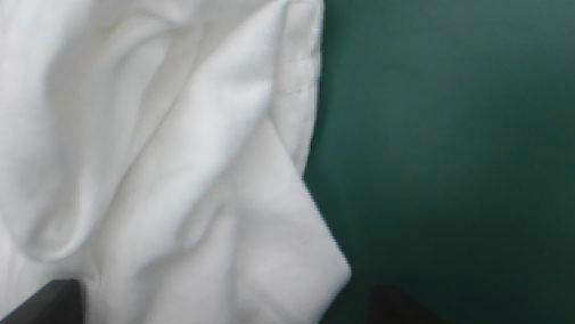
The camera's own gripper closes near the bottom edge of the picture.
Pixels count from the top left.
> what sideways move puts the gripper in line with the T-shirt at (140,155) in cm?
From here, 1.8 centimetres to the left.
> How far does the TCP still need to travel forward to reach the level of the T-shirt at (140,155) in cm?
It's 1.5 centimetres.
